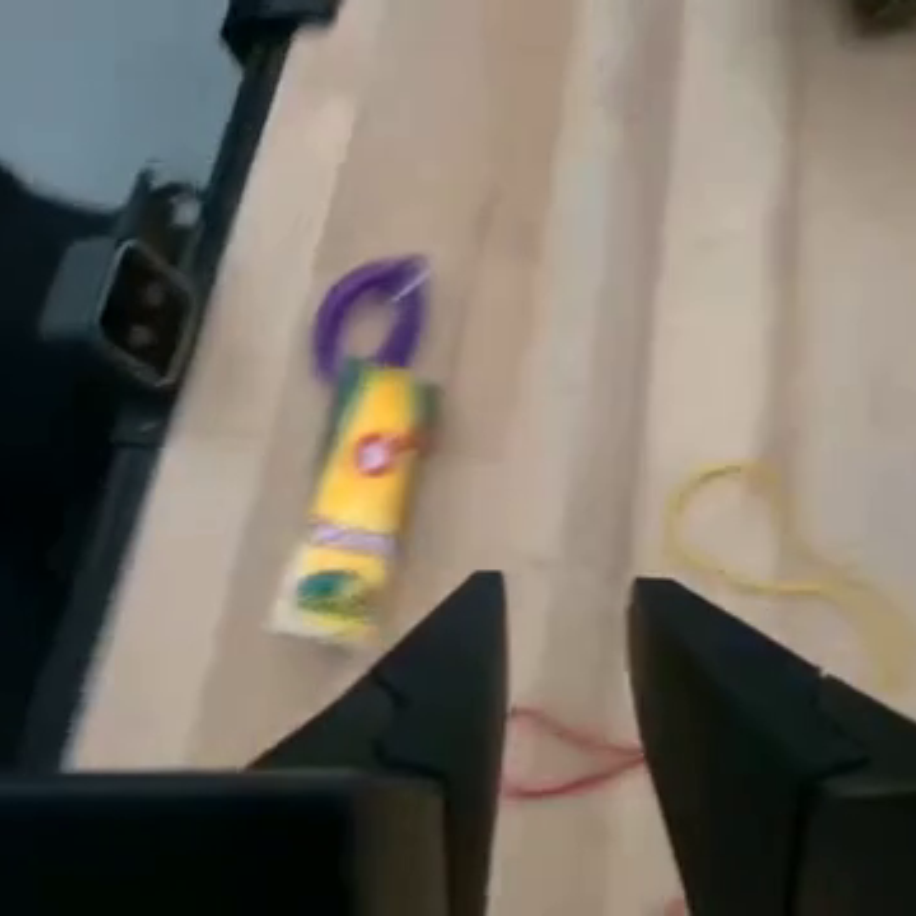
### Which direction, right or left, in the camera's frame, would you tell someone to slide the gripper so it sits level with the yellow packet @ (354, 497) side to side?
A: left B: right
A

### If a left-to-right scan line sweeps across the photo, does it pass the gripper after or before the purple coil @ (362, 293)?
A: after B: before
A

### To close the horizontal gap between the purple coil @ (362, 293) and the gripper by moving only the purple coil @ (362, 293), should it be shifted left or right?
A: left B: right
B

